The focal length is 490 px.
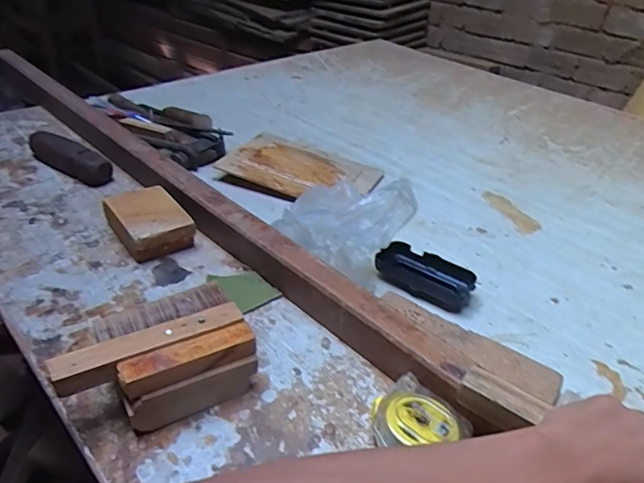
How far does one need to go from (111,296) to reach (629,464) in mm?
472

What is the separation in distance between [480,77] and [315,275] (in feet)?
3.084

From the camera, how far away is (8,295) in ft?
1.704

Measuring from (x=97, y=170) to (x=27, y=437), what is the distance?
73.3 cm

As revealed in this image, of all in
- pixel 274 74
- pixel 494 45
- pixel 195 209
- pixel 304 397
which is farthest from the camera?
pixel 494 45

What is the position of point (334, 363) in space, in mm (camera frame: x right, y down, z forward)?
(11, 115, 460)

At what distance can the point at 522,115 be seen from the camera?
1.043 meters

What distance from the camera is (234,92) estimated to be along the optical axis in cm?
111.6

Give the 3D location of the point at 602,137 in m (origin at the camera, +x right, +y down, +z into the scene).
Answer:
(0.558, -0.207, 0.979)

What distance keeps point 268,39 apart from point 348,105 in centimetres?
171.6

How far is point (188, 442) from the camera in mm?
388

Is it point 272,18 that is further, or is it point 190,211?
point 272,18

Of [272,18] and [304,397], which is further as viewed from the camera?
[272,18]

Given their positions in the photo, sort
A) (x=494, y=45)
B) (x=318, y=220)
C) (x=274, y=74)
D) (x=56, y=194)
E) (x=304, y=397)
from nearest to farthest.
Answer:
(x=304, y=397)
(x=318, y=220)
(x=56, y=194)
(x=274, y=74)
(x=494, y=45)

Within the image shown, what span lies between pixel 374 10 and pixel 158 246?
5.814ft

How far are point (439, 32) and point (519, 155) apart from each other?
58.10 inches

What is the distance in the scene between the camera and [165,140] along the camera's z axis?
798 mm

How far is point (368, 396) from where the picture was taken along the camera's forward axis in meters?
0.433

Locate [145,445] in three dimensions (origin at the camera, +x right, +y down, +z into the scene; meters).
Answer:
(-0.138, 0.159, 0.383)

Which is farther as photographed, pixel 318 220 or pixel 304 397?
pixel 318 220

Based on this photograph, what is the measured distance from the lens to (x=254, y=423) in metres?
0.404

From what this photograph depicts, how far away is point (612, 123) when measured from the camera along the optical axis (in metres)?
1.040

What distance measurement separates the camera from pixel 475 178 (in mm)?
789
